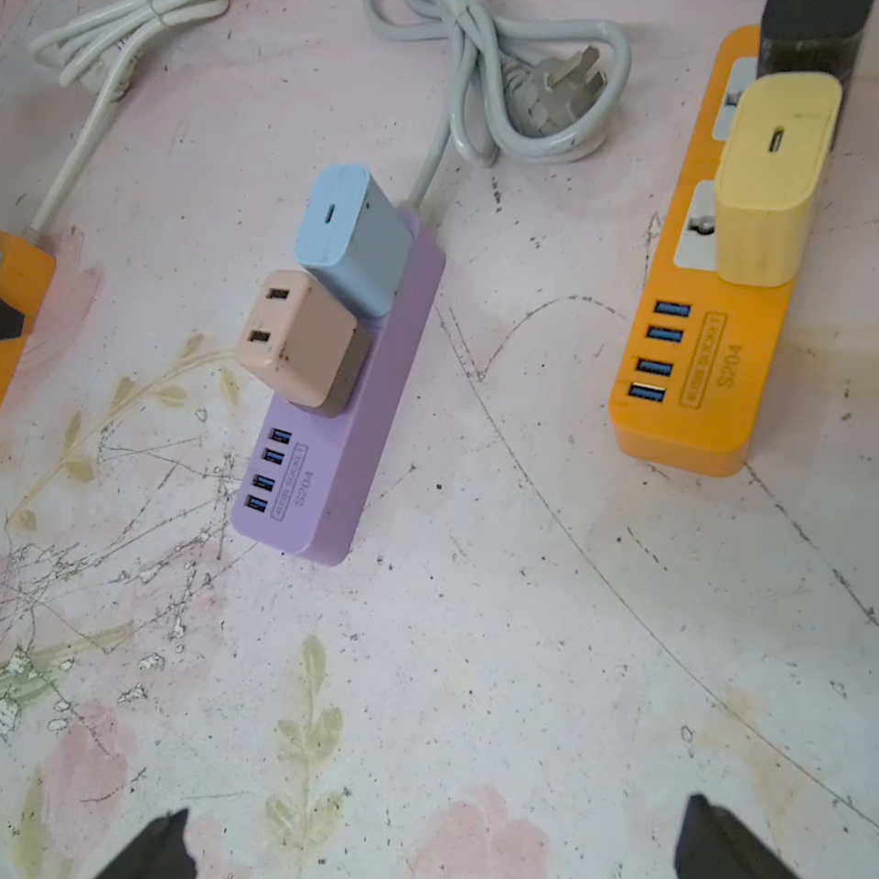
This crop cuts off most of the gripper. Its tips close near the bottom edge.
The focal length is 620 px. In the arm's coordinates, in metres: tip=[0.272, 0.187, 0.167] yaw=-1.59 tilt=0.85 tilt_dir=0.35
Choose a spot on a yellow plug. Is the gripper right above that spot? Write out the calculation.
Yellow plug: at (784, 124)
Spot straight below the gripper: (592, 766)
Offset right in the image ≈ 0.082 m
Offset up in the image ≈ 0.175 m
Image right, in the arm's axes = (cos(yaw), sin(yaw)) = (cos(-1.59), sin(-1.59)) = (-0.019, -1.000)
Image up, in the arm's axes = (-sin(yaw), cos(yaw)) = (1.000, -0.019)
Move = offset right × image right + offset up × image up = 0.082 × (-0.019, -1.000) + 0.175 × (1.000, -0.019) = (0.173, -0.085) m
Target = tip + move = (0.272, 0.187) + (0.173, -0.085) = (0.445, 0.102) m
Distance to move = √(0.173² + (-0.085)²) = 0.193 m
Lined up (within 0.02 m)? 0.193 ≥ 0.02, so no
